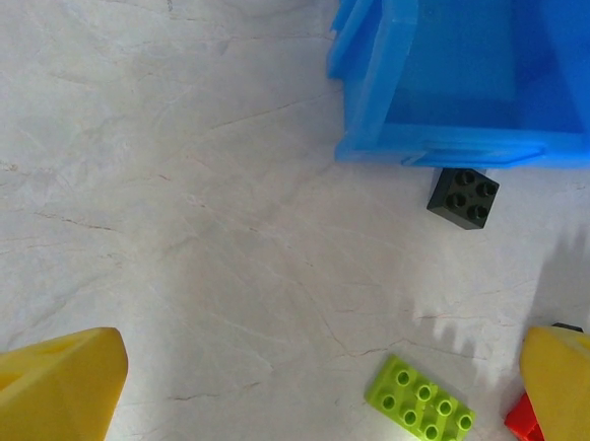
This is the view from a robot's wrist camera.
Along the hand's up/down axis, how far is the lime-green brick from the gripper's pointing line?
[1] up 133 millimeters
[2] down 133 millimeters
2

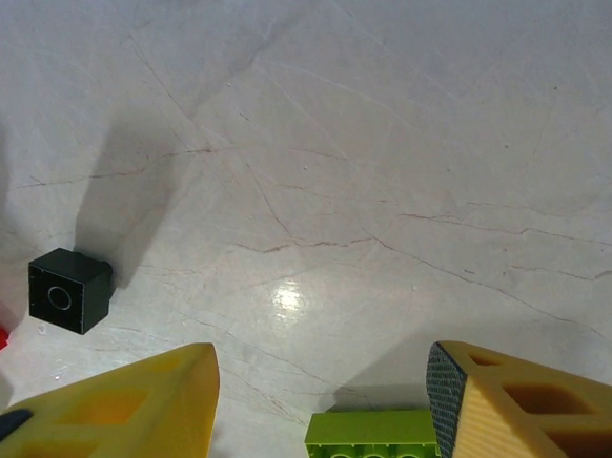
Along the hand's up/down axis, how far is the lime-green lego at column 355, row 434 from the gripper's pointing line?
[1] up 109 millimeters
[2] down 109 millimeters
2

